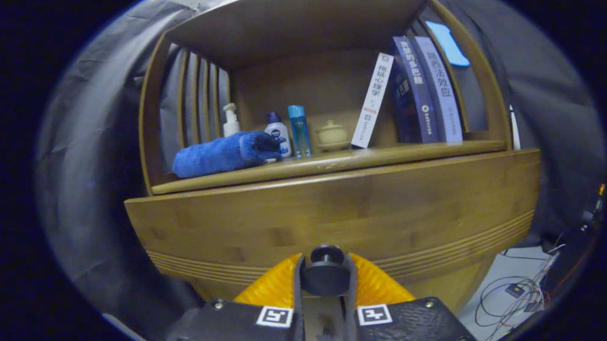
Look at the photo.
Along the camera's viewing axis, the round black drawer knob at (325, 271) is 11.2 centimeters out.
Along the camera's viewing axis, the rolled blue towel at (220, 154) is 27.6 centimeters out.
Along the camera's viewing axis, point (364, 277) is 9.7 centimeters out.
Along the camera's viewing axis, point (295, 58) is 52.5 centimeters out.
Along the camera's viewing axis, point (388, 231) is 14.5 centimeters out.
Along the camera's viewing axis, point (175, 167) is 29.3 centimeters out.
